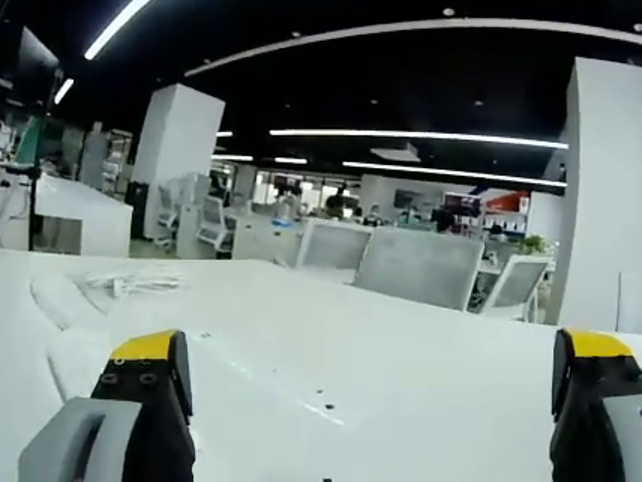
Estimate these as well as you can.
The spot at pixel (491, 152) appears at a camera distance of 3.8 meters.
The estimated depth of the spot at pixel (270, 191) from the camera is 4.6 meters.
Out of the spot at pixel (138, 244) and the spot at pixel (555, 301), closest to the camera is the spot at pixel (555, 301).
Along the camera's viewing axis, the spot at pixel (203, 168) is 4.4 meters out.
